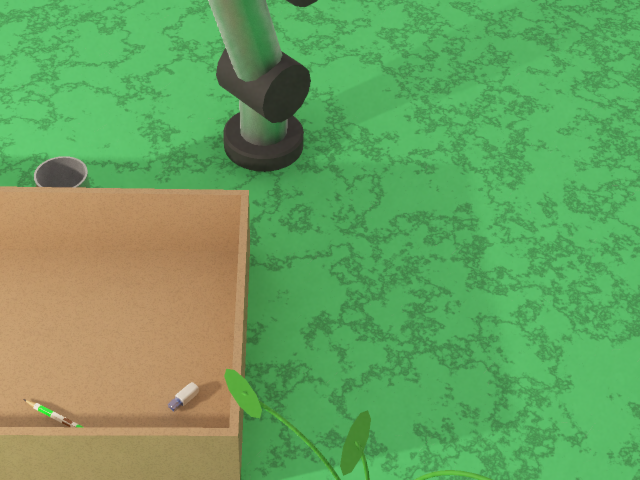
A straight line from the plug at x=184, y=396 to the spot at x=600, y=455 would be 0.54 m long.
A straight line from the spot at x=62, y=215 to the spot at x=215, y=434 would be 0.46 m long.
The spot at x=62, y=215 has a depth from the camera of 1.35 m.
The depth of the spot at x=35, y=210 is 1.34 m.
Looking through the camera, the spot at x=215, y=434 is about 1.06 m away.
The plug at x=184, y=396 is at a depth of 1.22 m.
The distance of the spot at x=225, y=303 from the spot at x=213, y=465 is about 0.29 m.
